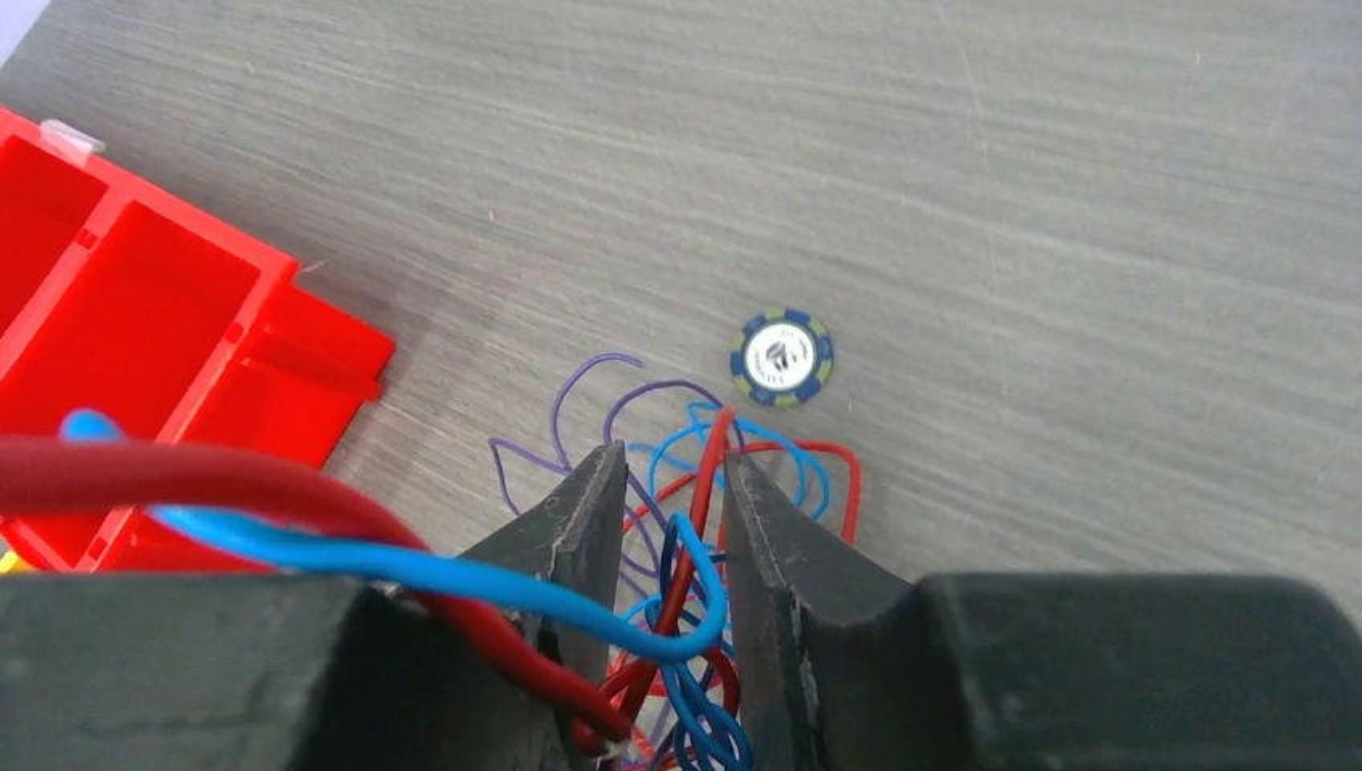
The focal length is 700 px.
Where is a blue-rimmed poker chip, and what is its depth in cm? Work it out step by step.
Pixel: (782, 344)
Endpoints: (731, 356), (832, 356)
Apparent span = 832 - 731 = 101 px
Real span ≈ 3.9 cm
Depth = focal length × real span / apparent span = 700 × 3.9 / 101 = 27.0 cm
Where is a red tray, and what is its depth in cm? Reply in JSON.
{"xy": [163, 330], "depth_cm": 33.6}
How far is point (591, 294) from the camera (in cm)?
31.0
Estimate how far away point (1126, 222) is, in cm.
24.9
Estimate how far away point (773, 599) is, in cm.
7.5
